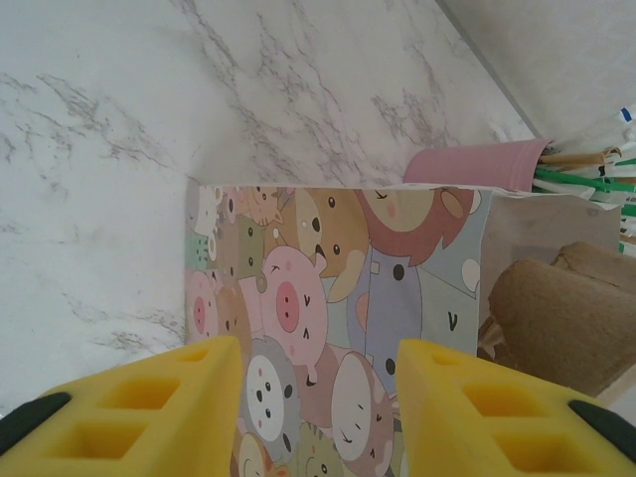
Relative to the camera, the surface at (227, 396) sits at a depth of 3.3 in.
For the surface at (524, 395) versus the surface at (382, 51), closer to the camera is the surface at (524, 395).
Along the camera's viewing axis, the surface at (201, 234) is 11.8 in out.
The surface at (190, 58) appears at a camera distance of 12.5 in.
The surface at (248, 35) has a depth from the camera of 13.6 in.
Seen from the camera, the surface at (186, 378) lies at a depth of 2.8 in.
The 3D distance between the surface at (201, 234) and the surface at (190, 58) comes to 5.8 in.
